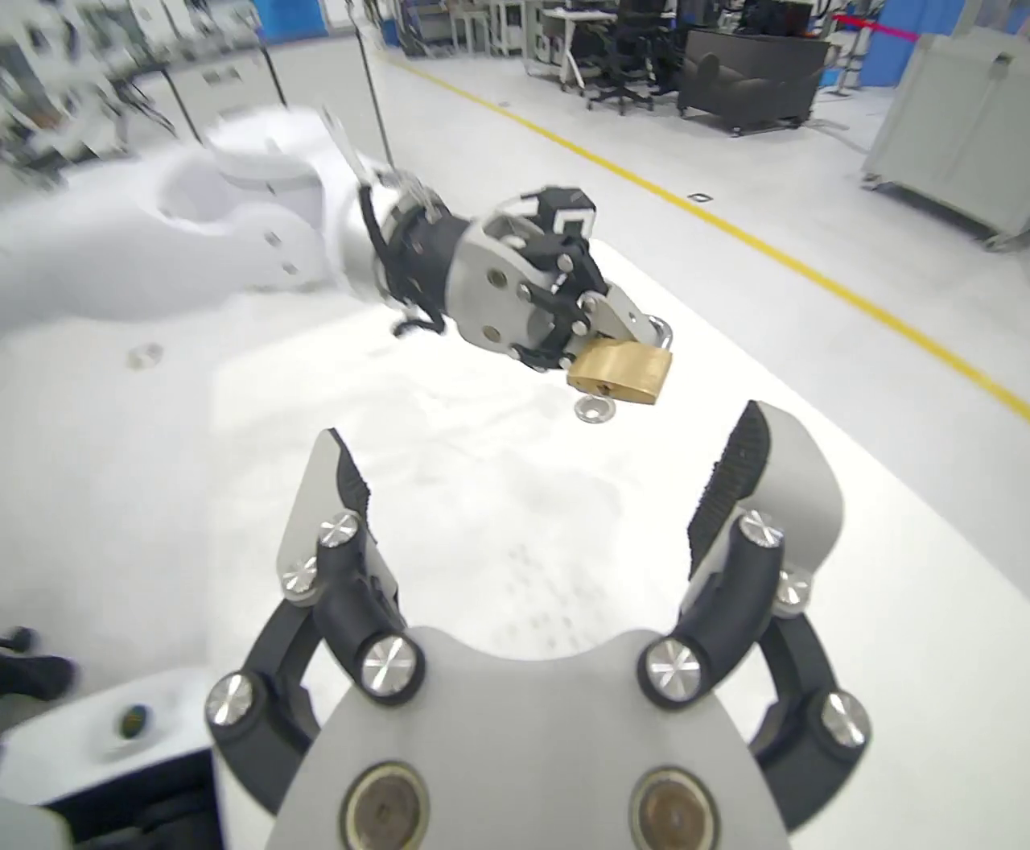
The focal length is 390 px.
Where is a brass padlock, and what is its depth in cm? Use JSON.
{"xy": [623, 372], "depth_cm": 18.5}
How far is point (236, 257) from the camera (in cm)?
21.3
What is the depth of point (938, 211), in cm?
219.8
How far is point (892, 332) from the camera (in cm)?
151.9
